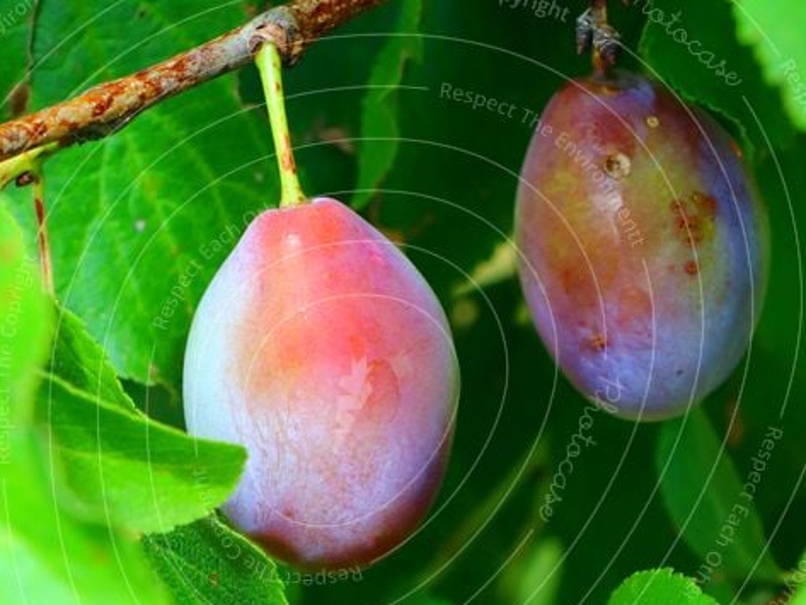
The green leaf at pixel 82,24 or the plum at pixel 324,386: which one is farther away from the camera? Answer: That's the green leaf.
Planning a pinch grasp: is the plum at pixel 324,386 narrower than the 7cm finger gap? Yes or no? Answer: Yes
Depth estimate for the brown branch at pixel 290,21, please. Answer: 27.1cm, roughly.
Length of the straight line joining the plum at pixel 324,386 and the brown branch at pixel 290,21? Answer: Around 4.5cm.
